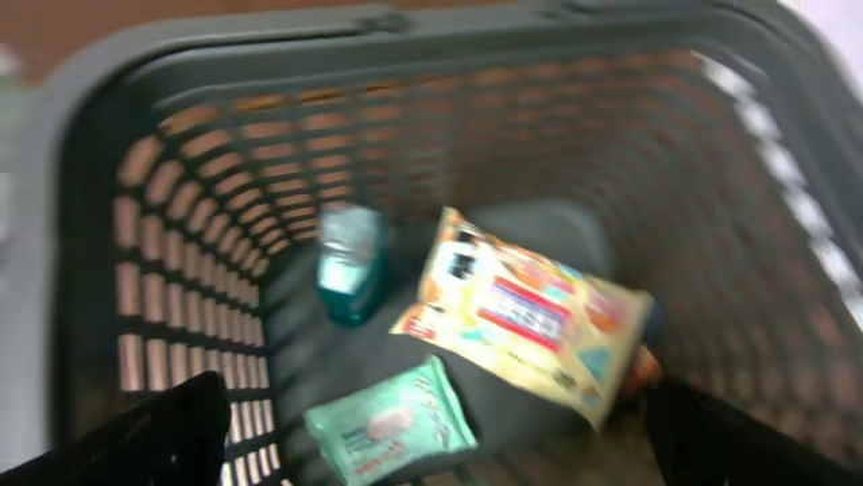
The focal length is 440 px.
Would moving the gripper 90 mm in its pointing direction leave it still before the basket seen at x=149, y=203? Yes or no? Yes.
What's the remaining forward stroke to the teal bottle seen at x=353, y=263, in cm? 18.4 cm.
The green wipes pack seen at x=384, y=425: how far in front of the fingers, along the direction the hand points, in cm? 19.2 cm.
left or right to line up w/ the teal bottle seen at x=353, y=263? Left.
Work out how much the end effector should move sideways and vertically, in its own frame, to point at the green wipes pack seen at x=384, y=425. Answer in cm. 4.1 cm left, then 22.8 cm down.
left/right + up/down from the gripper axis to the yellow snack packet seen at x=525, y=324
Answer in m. 0.082 m right, then 0.168 m down.
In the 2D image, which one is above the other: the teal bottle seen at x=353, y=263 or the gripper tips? The teal bottle seen at x=353, y=263.
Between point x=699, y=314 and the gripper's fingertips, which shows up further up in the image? Point x=699, y=314.
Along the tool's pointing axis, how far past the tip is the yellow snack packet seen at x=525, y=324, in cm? 25.4 cm.
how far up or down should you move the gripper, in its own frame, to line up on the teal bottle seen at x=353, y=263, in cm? 6.8 cm down.
